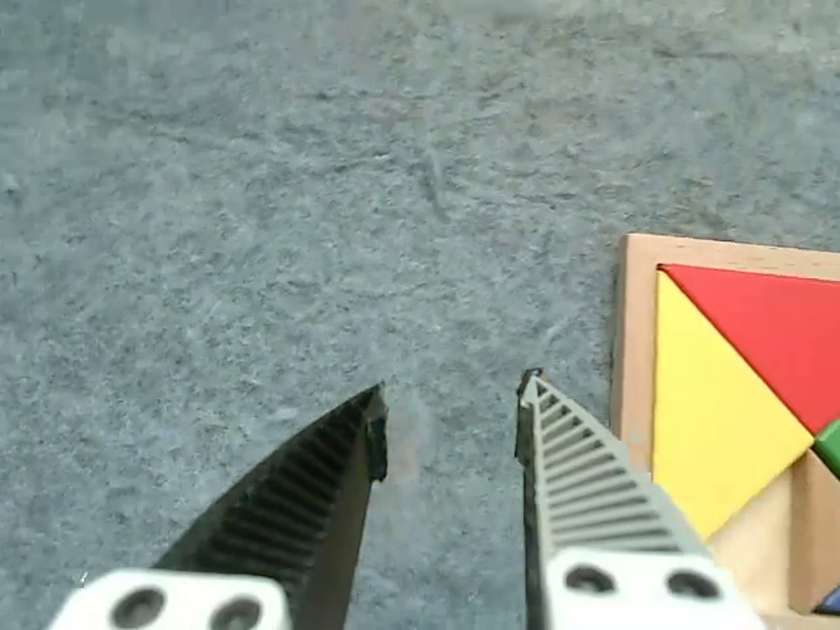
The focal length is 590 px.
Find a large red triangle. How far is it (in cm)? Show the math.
Position in the image: (780, 320)
Edges: (738, 351), (817, 279)
Apparent span = √((817 − 738)² + (351 − 279)²) = 107 px
Real span ≈ 3.4 cm
Depth = focal length × real span ÷ apparent span = 590 × 3.4 ÷ 107 = 18.7 cm
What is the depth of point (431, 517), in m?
0.18
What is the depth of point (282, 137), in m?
0.20
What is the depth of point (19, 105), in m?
0.20
